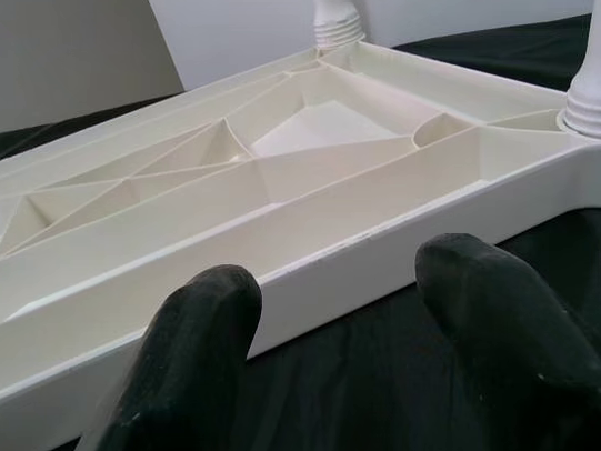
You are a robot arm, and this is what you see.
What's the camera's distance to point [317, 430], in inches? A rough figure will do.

6 in

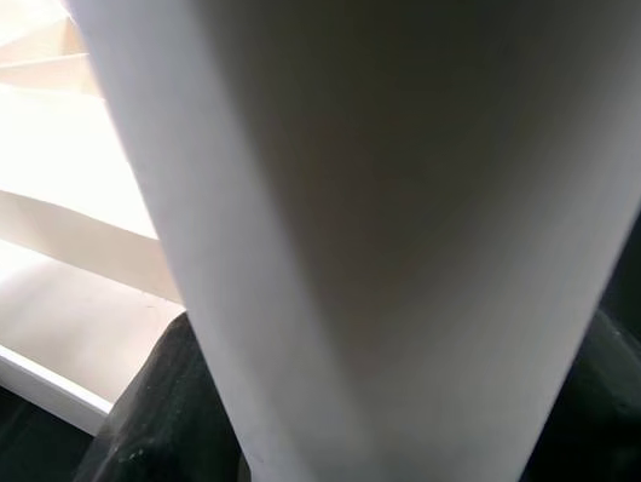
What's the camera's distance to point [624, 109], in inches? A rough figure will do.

2 in

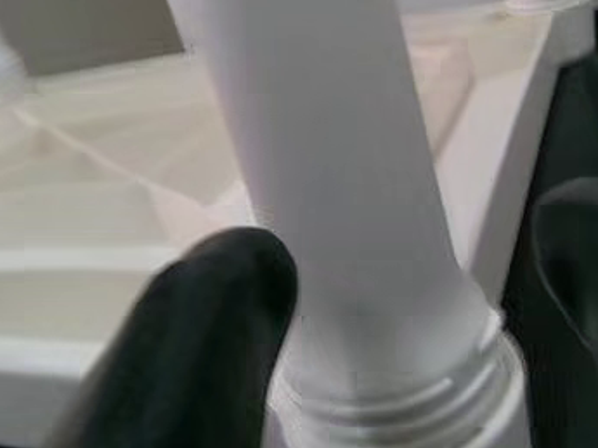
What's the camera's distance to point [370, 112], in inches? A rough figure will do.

5 in

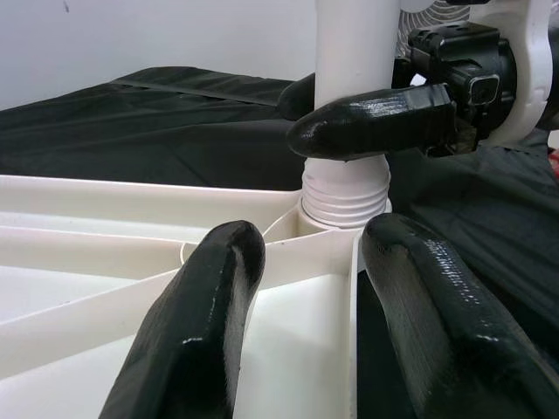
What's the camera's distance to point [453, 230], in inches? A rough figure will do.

10 in

